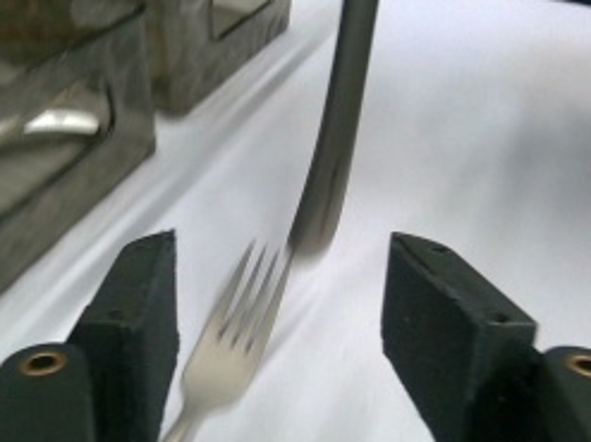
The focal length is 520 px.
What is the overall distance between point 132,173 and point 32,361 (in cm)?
20.1

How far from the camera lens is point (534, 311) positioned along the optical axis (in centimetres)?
22.1

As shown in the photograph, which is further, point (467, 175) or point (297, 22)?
point (297, 22)

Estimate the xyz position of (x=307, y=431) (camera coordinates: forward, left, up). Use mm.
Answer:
(172, -4, -71)

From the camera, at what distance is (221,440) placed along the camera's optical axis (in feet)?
0.545

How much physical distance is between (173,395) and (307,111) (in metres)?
0.192

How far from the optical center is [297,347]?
0.195 metres

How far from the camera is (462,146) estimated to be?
30.0 centimetres

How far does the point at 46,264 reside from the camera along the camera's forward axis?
0.208m

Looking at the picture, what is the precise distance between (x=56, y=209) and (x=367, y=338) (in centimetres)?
13.7

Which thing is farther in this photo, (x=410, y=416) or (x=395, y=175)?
(x=395, y=175)

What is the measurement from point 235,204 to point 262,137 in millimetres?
57

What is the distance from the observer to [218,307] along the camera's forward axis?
20.4 centimetres

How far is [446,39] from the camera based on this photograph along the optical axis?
396 mm

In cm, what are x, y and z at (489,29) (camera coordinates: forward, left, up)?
(41.3, -14.4, 14.4)

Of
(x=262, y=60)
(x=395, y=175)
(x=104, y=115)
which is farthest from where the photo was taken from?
(x=262, y=60)

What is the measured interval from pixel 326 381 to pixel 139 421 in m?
0.122

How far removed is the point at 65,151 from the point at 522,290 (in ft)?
0.736

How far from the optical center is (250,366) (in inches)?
7.35

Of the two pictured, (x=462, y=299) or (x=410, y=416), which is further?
(x=410, y=416)

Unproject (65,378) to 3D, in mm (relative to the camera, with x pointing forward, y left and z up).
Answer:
(61, 29, -20)

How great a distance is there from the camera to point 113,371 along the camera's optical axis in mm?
70

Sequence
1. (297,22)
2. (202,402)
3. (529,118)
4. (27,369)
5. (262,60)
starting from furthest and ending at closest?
(297,22)
(262,60)
(529,118)
(202,402)
(27,369)
